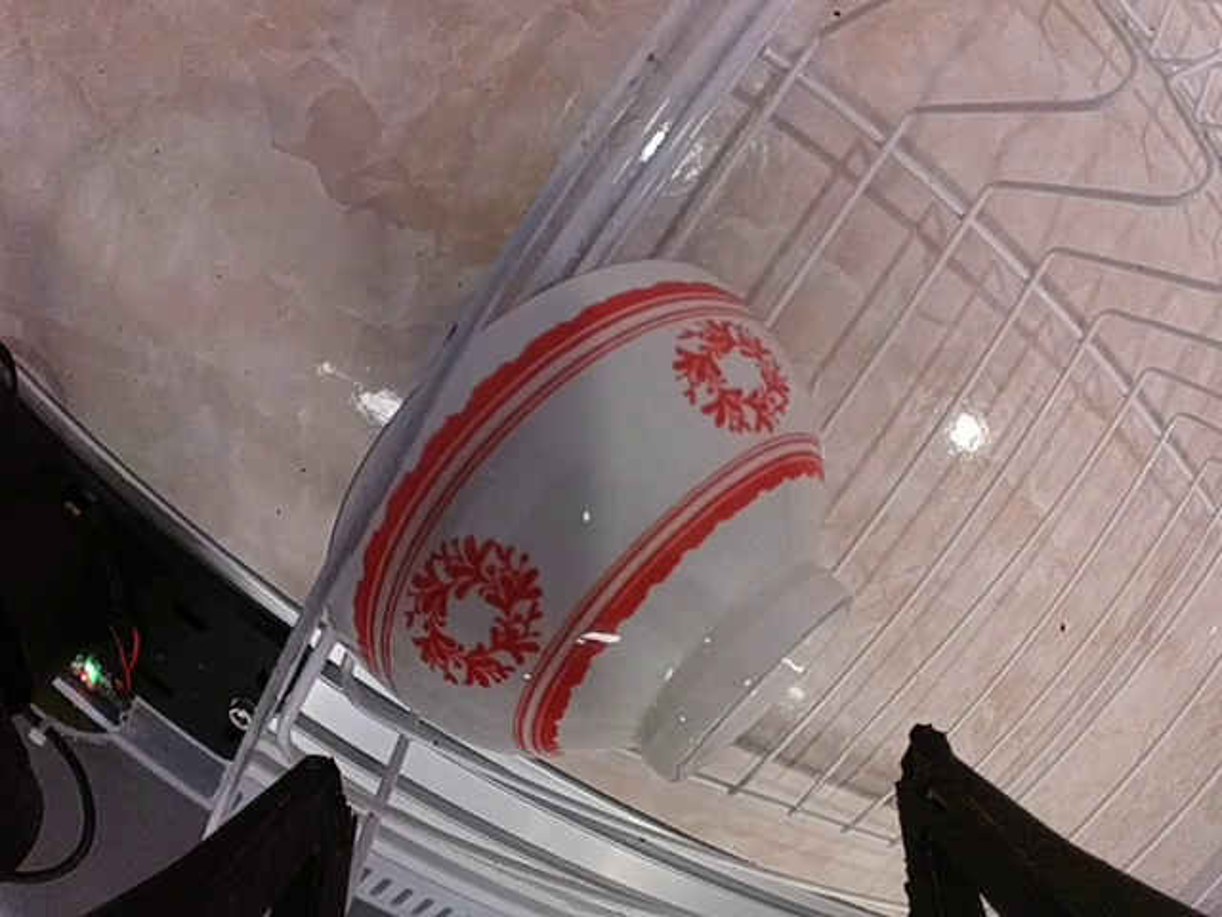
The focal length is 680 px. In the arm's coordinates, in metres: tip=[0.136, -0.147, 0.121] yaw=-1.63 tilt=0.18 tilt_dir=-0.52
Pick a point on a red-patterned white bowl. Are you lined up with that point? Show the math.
Red-patterned white bowl: at (583, 572)
Spot straight below the gripper: (613, 734)
Error right in the image ≈ -0.004 m
Error up in the image ≈ 0.033 m
Image right, in the arm's axes = (cos(yaw), sin(yaw)) = (cos(-1.63), sin(-1.63)) = (-0.059, -0.998)
Image up, in the arm's axes = (-sin(yaw), cos(yaw)) = (0.998, -0.059)
Move = error right · image right + error up · image up = -0.004 · (-0.059, -0.998) + 0.033 · (0.998, -0.059) = (0.033, 0.002) m
New position = tip + move = (0.136, -0.147) + (0.033, 0.002) = (0.169, -0.145) m
Distance to move = √(0.033² + 0.002²) = 0.033 m
Lined up (within 0.02 m)? 0.033 ≥ 0.02, so no
